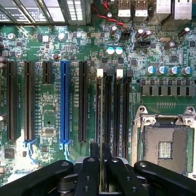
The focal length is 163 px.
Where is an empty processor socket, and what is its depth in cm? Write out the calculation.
Position in the image: (165, 142)
Edge pixels: (145, 148), (186, 150)
Size in the image = √((186 − 145)² + (150 − 148)²) = 41 px
Real size ≈ 4.8 cm
Depth = focal length × real size ÷ size in the image = 163 × 4.8 ÷ 41 = 19.1 cm
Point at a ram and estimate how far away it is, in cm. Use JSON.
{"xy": [100, 122], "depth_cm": 18.8}
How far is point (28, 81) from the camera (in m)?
0.18
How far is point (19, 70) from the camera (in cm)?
18.9
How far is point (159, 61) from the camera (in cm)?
18.6
